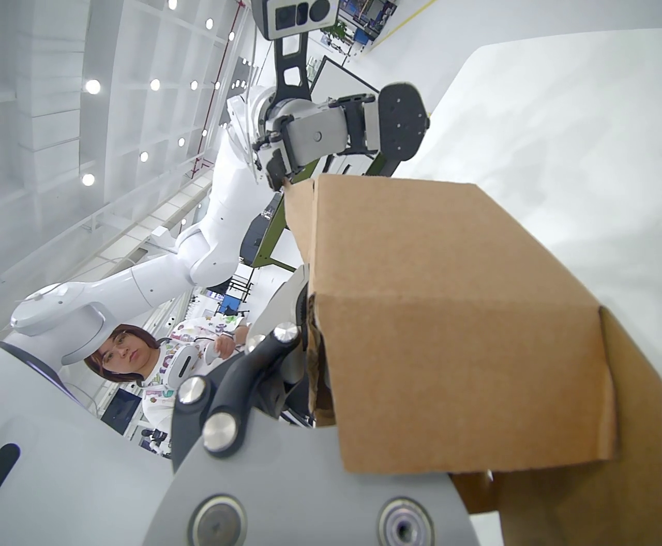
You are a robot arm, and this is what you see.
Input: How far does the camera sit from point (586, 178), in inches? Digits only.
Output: 7.1
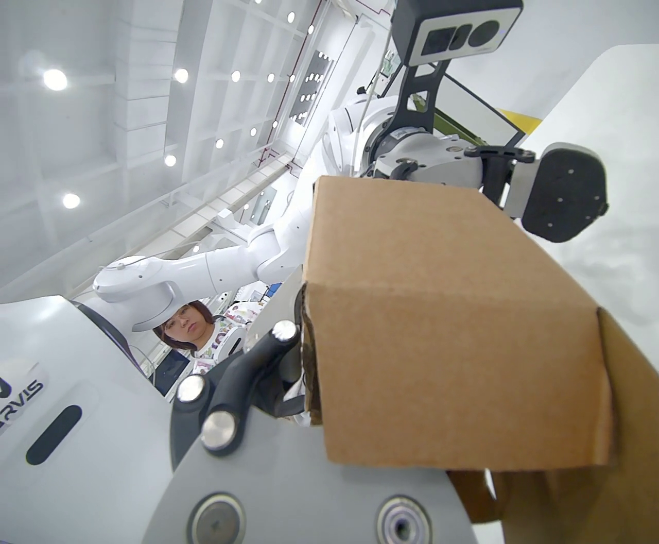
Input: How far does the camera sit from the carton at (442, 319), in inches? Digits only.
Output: 2.2
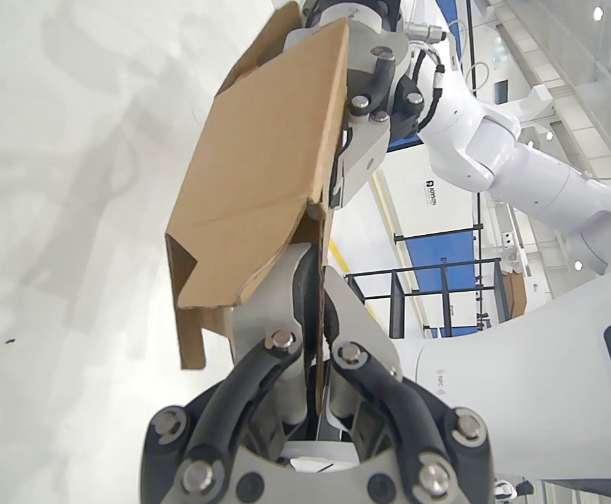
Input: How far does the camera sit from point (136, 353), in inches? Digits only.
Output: 9.2
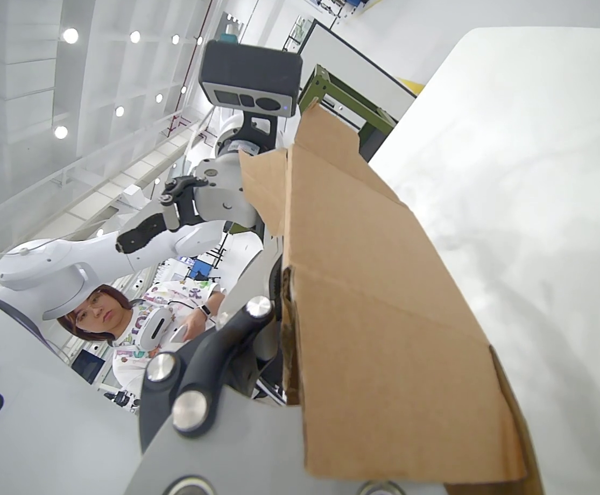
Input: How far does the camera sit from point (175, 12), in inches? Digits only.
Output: 169.7
